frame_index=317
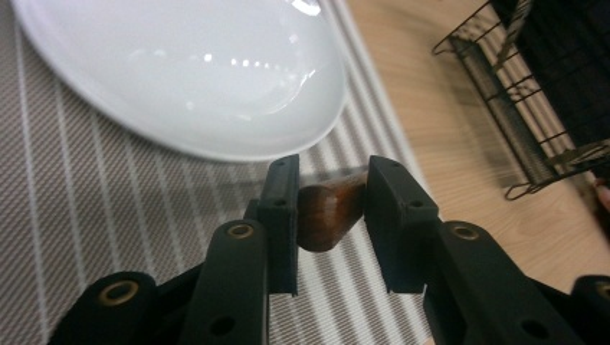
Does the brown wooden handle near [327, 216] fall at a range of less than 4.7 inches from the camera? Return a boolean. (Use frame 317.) True
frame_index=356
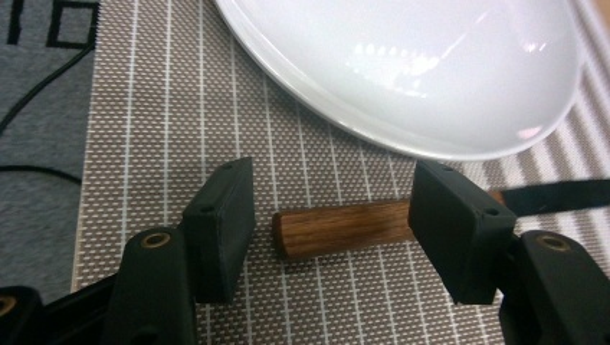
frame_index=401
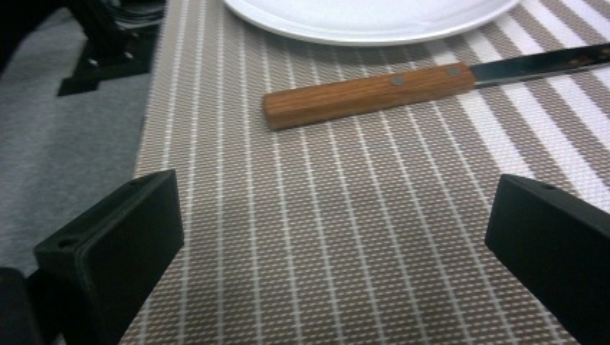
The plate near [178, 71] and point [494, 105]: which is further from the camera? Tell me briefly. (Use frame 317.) Point [494, 105] lies farther out.
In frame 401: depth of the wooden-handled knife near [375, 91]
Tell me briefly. It's about 5.6 inches away.
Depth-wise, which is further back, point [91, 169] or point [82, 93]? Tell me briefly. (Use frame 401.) That's point [82, 93].
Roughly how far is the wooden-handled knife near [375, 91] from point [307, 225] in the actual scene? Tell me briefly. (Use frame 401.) About 2.7 inches, straight-line.
